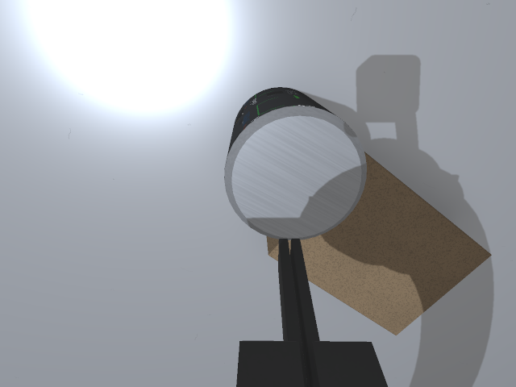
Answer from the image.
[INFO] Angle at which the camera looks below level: 67°
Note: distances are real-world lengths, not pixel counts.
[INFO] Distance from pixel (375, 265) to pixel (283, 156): 0.145 m
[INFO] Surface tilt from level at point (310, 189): 0°
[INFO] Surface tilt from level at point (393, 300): 0°
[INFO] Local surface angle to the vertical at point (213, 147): 90°
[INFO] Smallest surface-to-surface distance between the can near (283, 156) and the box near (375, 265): 0.004 m
